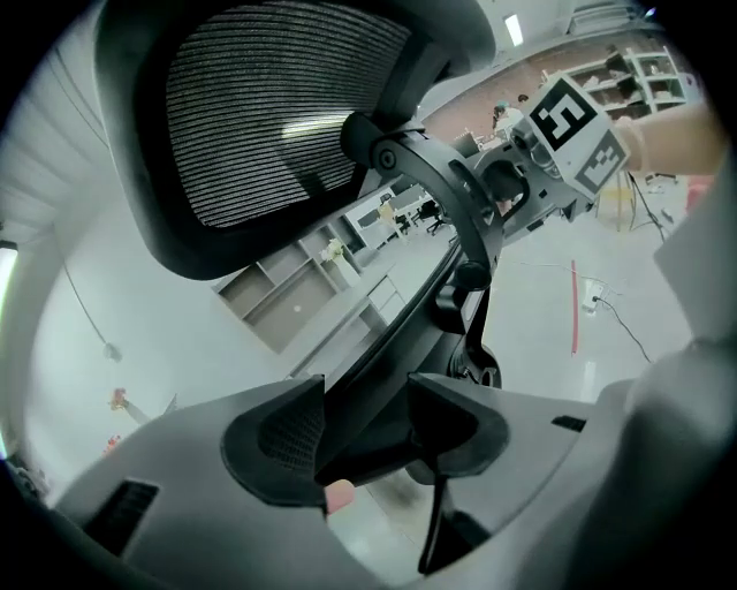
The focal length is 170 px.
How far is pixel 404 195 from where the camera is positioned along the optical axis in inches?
113.19

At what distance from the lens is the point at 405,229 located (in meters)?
4.275

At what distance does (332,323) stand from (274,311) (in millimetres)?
470

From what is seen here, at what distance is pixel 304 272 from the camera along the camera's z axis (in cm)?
121.7

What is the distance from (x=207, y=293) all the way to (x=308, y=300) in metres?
0.674

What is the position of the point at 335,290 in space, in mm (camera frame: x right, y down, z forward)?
(-250, -15, 1321)

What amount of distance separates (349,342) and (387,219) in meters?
3.059

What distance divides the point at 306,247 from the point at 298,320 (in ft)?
1.765

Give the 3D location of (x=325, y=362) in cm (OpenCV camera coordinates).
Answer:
(-31.9, 52.0, 122.7)

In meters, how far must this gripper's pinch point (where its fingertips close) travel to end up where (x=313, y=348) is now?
0.835

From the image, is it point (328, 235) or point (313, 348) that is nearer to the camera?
point (313, 348)

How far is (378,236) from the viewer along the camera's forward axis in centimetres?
480.5

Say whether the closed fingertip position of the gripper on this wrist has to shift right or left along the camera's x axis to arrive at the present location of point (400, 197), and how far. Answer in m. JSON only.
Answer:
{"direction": "right", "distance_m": 0.589}

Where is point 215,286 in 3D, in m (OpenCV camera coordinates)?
(-0.915, -0.039, 0.851)

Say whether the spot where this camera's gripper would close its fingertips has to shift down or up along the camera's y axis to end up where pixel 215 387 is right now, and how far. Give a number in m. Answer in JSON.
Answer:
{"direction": "down", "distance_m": 0.579}

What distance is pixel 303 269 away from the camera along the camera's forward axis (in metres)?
1.206

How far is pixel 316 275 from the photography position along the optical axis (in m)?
1.262

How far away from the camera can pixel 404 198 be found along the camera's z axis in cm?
293.7

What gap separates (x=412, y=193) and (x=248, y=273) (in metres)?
2.819

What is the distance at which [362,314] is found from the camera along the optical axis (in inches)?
53.14

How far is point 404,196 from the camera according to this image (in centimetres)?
289.2

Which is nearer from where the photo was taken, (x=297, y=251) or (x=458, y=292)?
(x=458, y=292)

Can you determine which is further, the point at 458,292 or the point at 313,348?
the point at 313,348

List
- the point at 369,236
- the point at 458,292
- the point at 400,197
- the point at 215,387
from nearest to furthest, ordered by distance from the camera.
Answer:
the point at 458,292 → the point at 215,387 → the point at 400,197 → the point at 369,236

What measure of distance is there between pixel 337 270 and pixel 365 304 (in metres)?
0.355

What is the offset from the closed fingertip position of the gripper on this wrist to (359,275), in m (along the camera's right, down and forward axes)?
(-0.073, -0.187, 1.252)

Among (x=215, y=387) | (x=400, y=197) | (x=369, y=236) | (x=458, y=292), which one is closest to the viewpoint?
(x=458, y=292)
